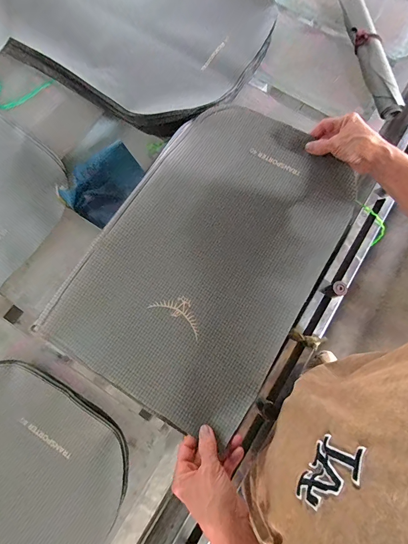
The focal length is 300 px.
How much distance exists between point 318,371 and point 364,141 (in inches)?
13.45

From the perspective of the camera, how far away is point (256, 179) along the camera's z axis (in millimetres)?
533

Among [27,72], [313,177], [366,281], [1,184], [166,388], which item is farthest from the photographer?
[366,281]

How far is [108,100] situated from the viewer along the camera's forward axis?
1.948 feet

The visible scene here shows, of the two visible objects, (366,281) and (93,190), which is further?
(366,281)

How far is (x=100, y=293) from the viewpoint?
478 mm

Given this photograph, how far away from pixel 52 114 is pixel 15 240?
0.905 ft

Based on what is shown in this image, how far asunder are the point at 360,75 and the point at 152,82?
45.3 cm

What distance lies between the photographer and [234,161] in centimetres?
53.9

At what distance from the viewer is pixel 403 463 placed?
0.20 m

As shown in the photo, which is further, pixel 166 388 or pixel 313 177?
pixel 313 177

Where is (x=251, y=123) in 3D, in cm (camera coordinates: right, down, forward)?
(8.6, -26.7, 54.2)

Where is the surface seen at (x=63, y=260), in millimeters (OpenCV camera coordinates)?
(-261, -21, 566)

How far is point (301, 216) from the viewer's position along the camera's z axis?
1.710 ft

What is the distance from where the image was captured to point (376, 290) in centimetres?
129.0

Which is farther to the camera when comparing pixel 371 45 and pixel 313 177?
pixel 371 45

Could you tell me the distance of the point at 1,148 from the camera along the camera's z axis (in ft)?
1.99

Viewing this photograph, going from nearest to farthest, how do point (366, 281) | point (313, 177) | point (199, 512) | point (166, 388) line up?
point (199, 512)
point (166, 388)
point (313, 177)
point (366, 281)

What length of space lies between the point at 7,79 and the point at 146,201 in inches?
17.76

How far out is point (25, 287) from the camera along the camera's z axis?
1.816 feet

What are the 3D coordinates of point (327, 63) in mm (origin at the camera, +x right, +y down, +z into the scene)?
(279, -470, 672)

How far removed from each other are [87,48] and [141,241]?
429mm

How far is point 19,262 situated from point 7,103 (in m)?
0.34
